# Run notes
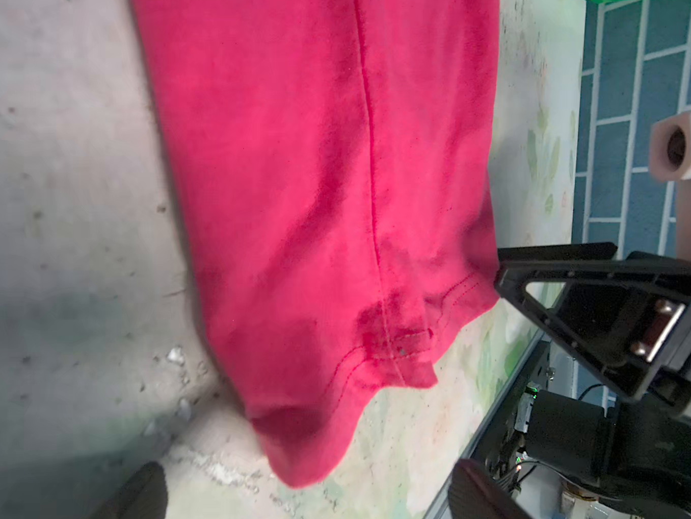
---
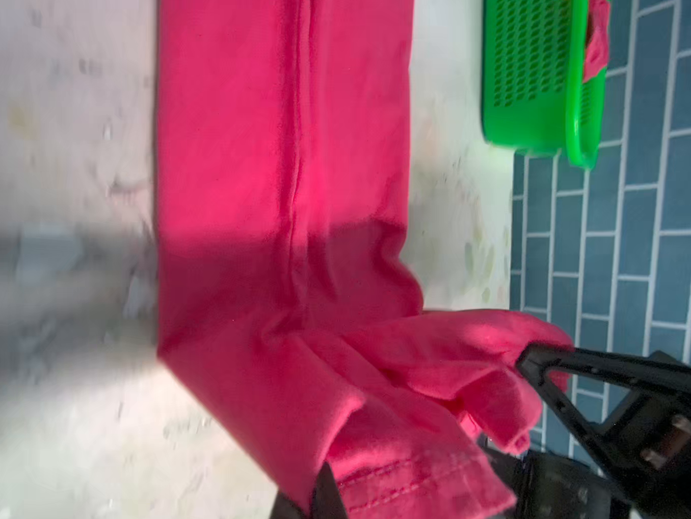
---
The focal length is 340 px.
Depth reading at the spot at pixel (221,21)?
approx. 153 mm
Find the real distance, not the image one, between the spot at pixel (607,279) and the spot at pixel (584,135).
approx. 213 mm
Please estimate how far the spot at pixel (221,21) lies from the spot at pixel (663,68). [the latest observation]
approx. 648 mm
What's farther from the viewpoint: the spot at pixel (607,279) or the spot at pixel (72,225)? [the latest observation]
the spot at pixel (607,279)
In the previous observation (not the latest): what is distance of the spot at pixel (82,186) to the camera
approx. 72 mm
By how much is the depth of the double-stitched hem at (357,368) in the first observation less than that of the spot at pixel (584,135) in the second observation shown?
435 mm
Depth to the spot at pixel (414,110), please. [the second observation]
approx. 320 mm
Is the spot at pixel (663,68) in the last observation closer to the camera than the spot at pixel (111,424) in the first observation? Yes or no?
no
